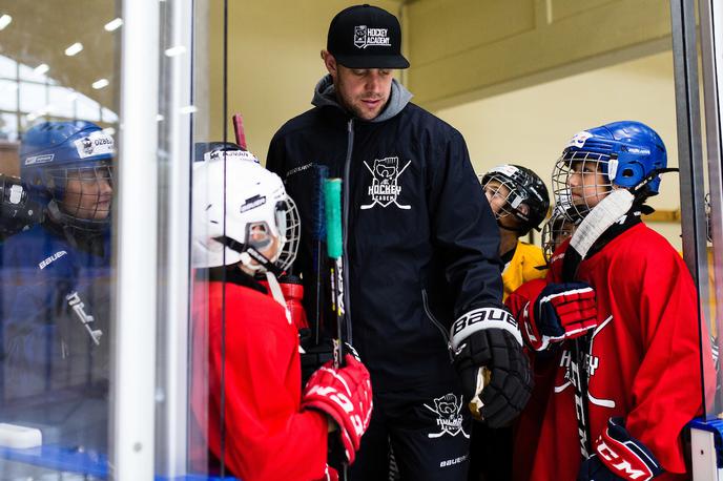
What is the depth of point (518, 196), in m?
2.986
